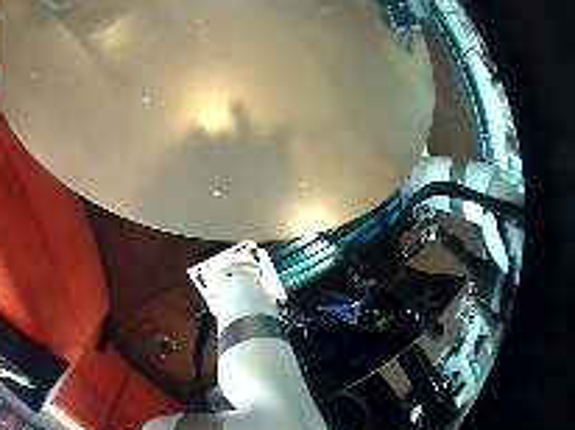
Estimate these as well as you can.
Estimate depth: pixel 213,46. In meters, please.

It's 0.215 m away.

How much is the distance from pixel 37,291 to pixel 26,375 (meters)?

My estimate is 0.292 m.

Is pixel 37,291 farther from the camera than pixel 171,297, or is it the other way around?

Pixel 171,297 sits farther back.

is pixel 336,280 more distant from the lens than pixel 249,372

Yep.

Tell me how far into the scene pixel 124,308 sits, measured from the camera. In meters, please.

The depth is 0.865 m.

